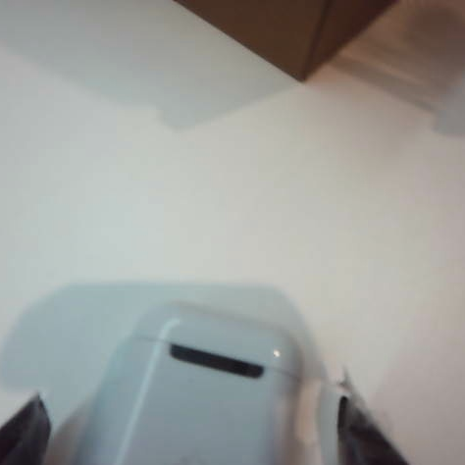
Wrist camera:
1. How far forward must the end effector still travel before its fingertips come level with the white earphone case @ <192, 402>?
0.7 centimetres.
